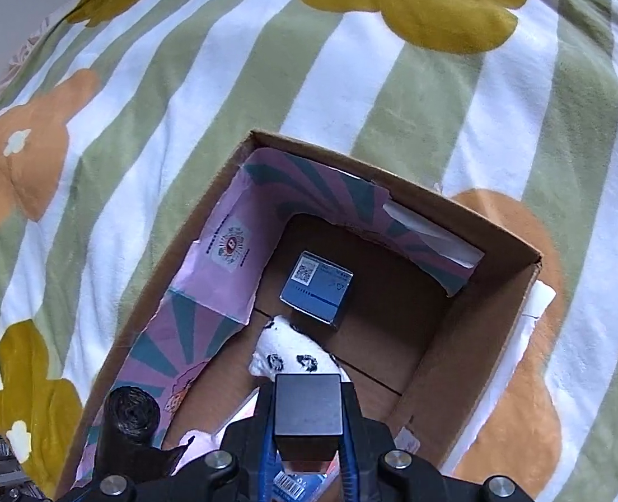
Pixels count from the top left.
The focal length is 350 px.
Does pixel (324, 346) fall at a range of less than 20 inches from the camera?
yep
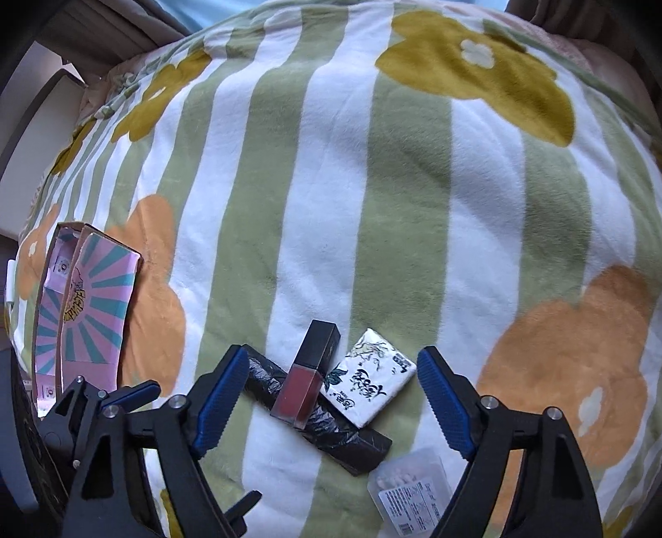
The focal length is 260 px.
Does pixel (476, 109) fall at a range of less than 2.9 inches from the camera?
nope
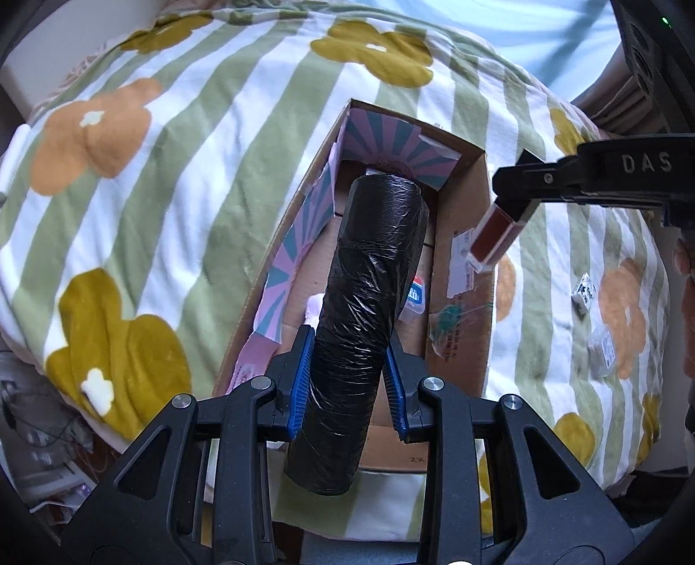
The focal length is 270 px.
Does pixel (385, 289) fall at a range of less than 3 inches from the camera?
nope
